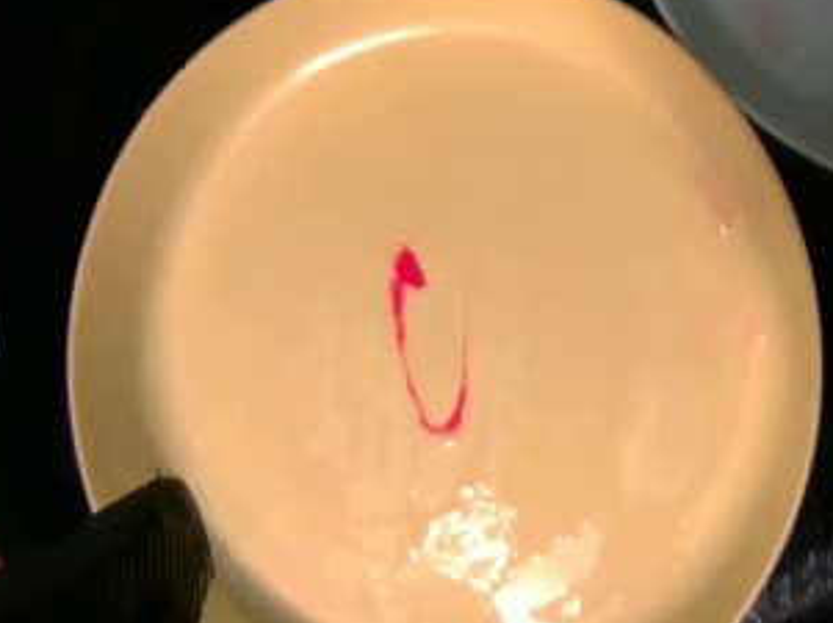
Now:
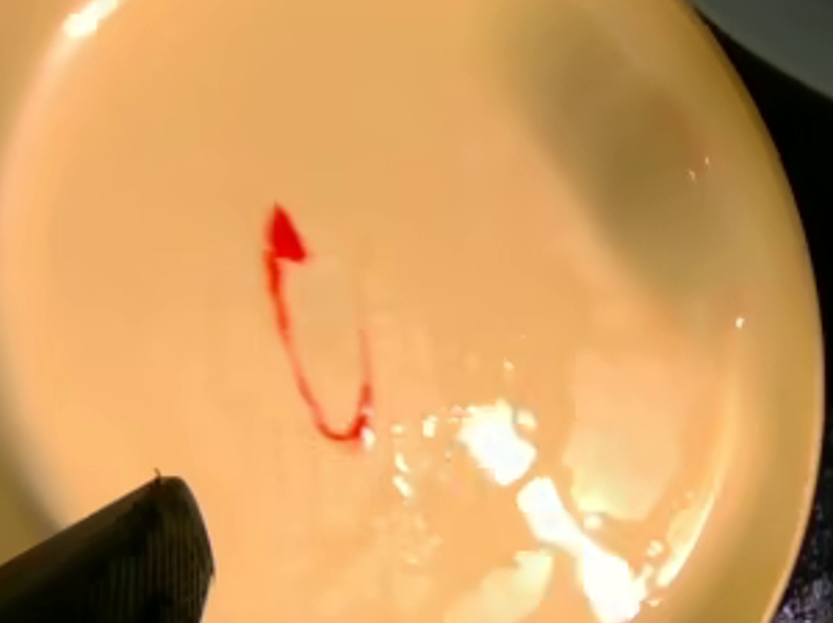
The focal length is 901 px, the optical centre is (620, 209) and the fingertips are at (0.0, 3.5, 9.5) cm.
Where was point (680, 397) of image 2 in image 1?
[709, 409]
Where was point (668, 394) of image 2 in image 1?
[700, 406]
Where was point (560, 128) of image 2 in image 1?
[633, 199]
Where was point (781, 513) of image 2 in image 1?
[780, 501]
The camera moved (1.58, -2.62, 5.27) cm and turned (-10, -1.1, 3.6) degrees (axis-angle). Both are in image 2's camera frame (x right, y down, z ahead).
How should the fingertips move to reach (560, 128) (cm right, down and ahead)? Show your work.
In image 1: (633, 199)
Lens distortion: small
Without the rotation = (633, 199) rotated by (10, 1.1, -3.6) degrees = (645, 38)
Shift in y = 38 - 128 = -90 px
Pixels from centre = 38 - 209 = -171 px
Depth = (focal length × move down - pixels from centre × move ahead) / shift = (901 × (-2.62) - (-171) × 5.27) / (-90) = (-2360.62 - (-901.17)) / (-90) = -1459.45 / (-90) = 16.2 cm
Right of the camera = (x - centre x) × depth / focal length = (560 - 620) × 16.2 / 901 = -1.1 cm
Down from the camera = (y - centre y) × depth / focal length = (128 - 209) × 16.2 / 901 = -1.5 cm
Offset = (right, down, depth) - fingertips = (-1.1, -1.5, 16.2) - (0.0, 3.5, 9.5) = (-1.1, -5.0, 6.7) cm
Is that point where the fingertips would close? no
